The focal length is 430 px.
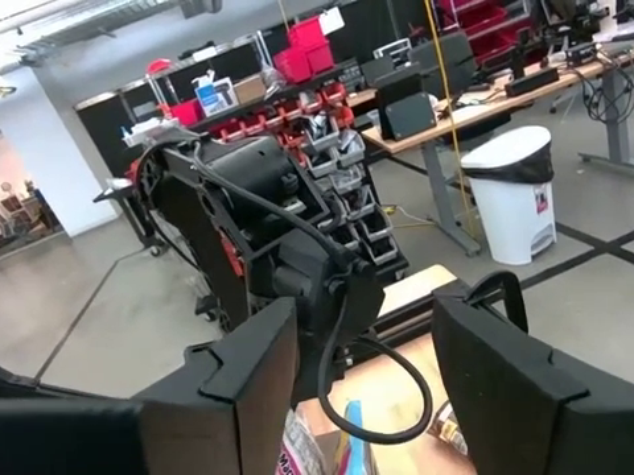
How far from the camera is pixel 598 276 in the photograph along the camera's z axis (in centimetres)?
193.9

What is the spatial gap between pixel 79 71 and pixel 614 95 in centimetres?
517.6

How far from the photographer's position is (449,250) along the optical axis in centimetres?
259.3

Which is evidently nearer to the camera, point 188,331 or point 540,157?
point 540,157

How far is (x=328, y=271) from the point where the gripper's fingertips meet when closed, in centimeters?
19.3

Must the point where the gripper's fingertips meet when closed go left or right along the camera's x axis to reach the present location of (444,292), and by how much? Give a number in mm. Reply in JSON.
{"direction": "right", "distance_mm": 215}

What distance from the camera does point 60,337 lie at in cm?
337.0

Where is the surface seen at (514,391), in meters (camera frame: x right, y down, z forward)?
(0.032, 0.025, 0.068)

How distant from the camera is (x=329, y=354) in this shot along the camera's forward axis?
32.1 centimetres

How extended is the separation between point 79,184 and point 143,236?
4.686ft

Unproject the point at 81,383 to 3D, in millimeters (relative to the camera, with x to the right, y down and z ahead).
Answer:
(-1492, 924, 2688)

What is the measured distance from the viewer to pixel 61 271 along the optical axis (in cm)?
487.8

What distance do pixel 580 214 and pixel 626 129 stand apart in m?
0.73

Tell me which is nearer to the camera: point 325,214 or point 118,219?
point 325,214

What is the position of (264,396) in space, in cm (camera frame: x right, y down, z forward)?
(-0.9, 2.7, 7.2)

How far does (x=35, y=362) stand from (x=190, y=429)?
382.6cm

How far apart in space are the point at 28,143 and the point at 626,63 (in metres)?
5.82

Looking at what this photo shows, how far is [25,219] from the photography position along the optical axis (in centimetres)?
528.7

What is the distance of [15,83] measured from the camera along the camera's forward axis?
15.976 ft

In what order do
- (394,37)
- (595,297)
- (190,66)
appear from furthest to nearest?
(394,37) > (190,66) > (595,297)

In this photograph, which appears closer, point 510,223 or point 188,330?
point 510,223

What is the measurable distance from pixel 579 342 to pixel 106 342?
294.9 cm

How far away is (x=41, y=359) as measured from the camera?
3122 millimetres

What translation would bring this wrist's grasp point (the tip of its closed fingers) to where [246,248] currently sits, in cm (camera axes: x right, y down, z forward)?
(-6.5, -1.1, 21.1)

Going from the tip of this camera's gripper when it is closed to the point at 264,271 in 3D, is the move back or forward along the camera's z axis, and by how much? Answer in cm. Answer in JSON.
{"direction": "forward", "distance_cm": 22.3}

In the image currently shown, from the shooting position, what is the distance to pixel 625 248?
2.04 m

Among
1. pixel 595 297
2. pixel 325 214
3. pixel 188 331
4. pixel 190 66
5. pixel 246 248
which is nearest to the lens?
pixel 246 248
